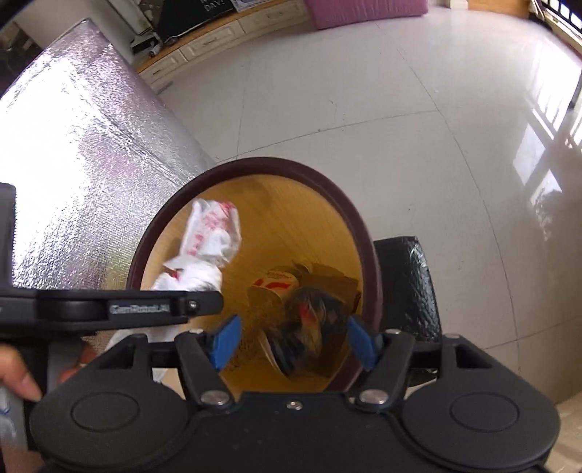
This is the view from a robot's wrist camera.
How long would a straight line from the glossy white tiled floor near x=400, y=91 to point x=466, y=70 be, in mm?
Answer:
They're about 382 millimeters apart.
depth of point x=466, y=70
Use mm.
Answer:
Around 818 millimeters.
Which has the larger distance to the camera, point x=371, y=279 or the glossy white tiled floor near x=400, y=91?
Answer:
Looks like the glossy white tiled floor near x=400, y=91.
